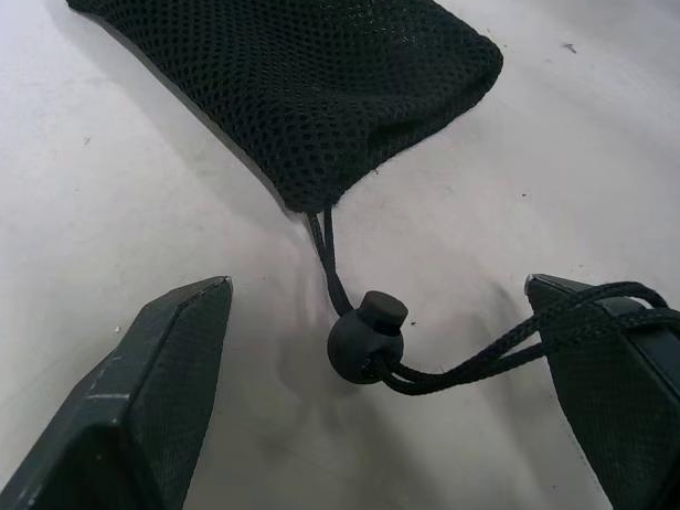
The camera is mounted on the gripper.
1. I need to know if the spot at pixel (542, 98) is closer than 36 centimetres to the camera. (Y/N)
Y
2. Using depth, how far is the spot at pixel (412, 295) from the spot at pixel (294, 167)?
4.5 centimetres
3. So how much further back is the spot at pixel (294, 167) than the spot at pixel (478, 482), then?
2.1 centimetres
4. Quick one: depth of the spot at pixel (439, 385)?
7.7 centimetres
5. Camera distance of the spot at pixel (519, 301)?
11.7 centimetres
